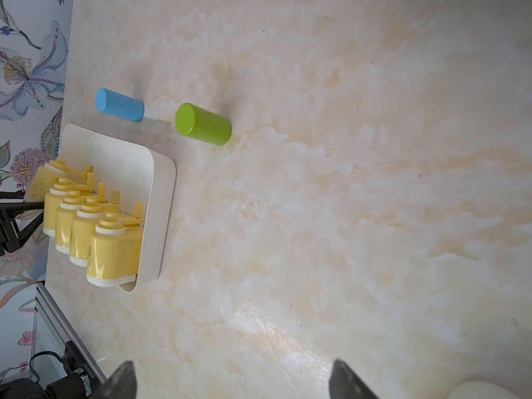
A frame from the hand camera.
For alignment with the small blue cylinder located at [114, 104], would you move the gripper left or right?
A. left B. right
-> A.
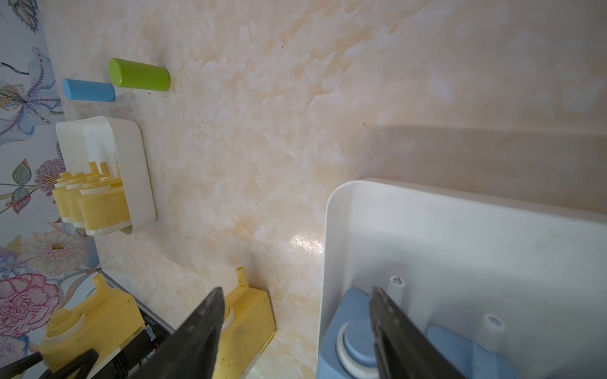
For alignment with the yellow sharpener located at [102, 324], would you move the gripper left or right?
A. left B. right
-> A.
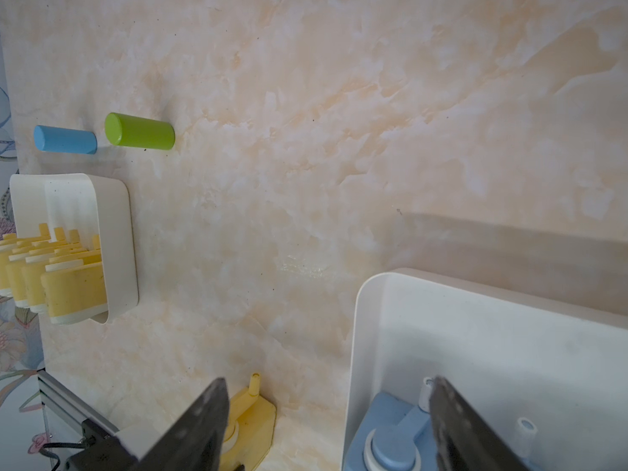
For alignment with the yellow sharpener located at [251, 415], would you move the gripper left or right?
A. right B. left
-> B.
